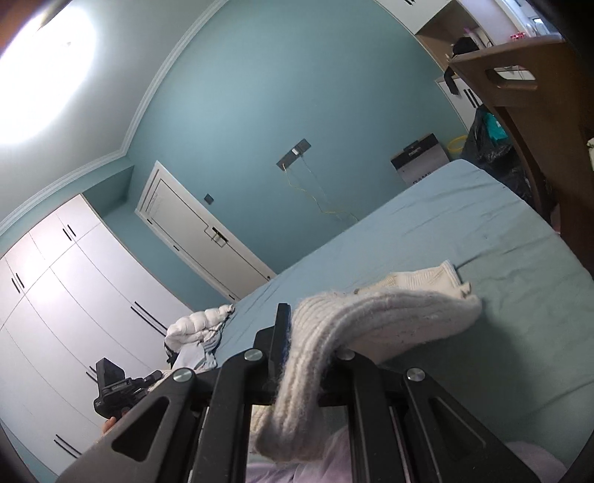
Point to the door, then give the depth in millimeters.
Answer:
(201, 238), 2260 millimeters

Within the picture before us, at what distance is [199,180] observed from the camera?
1867 millimetres

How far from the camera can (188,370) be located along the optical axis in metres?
0.069

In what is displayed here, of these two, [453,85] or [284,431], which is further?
[453,85]

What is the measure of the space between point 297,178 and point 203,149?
33.57 inches

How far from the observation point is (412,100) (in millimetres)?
1222

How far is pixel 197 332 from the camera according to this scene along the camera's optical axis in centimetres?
120.9

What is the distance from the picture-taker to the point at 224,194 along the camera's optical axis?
191.8 centimetres

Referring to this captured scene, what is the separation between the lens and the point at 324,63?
1194 millimetres

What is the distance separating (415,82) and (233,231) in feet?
6.676

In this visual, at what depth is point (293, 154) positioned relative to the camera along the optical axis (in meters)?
1.631

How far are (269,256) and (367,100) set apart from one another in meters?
1.641

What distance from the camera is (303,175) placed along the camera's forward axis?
171.9 cm

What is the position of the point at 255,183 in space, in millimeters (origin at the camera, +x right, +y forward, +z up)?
(-357, 1821, 563)

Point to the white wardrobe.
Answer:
(74,290)

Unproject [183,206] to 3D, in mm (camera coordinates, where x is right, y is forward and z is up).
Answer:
(-1139, 2054, 448)

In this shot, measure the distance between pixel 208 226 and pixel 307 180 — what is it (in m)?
1.096

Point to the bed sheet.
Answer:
(483,223)

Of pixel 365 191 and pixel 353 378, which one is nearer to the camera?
pixel 353 378
